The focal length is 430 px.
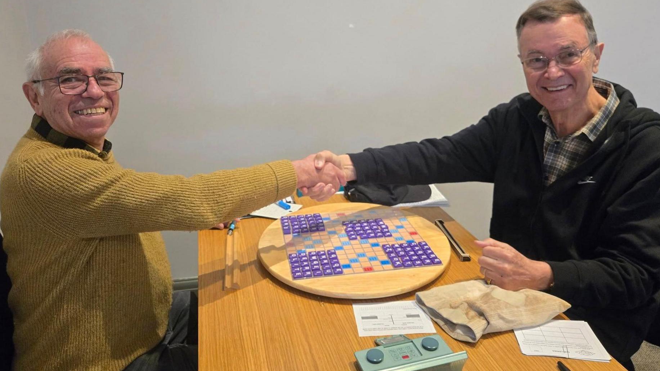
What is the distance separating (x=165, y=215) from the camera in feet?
3.32

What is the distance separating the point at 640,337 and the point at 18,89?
238 cm

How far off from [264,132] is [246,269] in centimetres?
111

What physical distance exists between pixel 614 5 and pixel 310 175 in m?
2.04

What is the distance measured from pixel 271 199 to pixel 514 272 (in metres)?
0.66

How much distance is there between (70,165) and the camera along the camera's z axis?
984mm

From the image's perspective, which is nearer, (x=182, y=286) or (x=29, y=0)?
(x=29, y=0)

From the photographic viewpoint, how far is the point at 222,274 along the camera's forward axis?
122 cm

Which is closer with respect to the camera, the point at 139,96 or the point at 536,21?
the point at 536,21

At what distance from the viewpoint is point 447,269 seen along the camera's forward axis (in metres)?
1.22

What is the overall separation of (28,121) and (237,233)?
3.93ft

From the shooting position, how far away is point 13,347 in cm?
114

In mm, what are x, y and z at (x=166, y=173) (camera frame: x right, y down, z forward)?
(-833, -58, 2219)

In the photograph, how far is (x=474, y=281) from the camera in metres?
1.11

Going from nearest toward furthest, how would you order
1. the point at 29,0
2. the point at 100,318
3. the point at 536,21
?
the point at 100,318 → the point at 536,21 → the point at 29,0

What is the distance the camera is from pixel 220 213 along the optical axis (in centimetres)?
108

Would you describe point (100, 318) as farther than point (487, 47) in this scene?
No

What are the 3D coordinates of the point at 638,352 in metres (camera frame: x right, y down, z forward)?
(1.49, 0.80, 2.08)

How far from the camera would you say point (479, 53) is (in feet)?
7.54

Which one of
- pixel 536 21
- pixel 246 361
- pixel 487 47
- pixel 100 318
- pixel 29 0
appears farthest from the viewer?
pixel 487 47

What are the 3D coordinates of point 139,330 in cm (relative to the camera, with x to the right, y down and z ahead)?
(-52, 39, 118)

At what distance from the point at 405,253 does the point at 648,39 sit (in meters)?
2.15

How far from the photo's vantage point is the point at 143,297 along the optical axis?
118 cm
